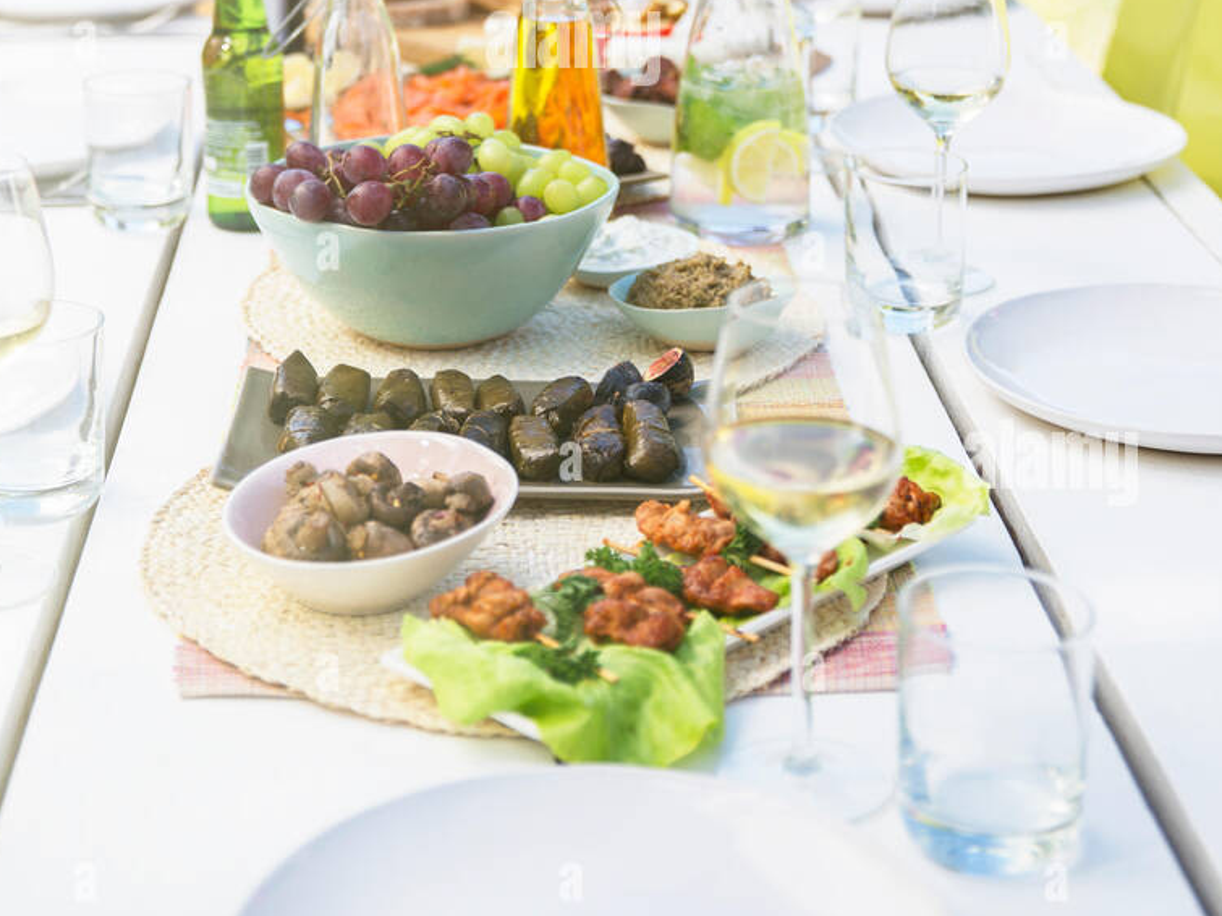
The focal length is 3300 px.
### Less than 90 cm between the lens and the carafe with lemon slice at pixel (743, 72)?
no

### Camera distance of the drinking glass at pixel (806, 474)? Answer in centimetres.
138

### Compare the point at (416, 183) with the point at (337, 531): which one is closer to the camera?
point at (337, 531)

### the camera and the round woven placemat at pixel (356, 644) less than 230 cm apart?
yes

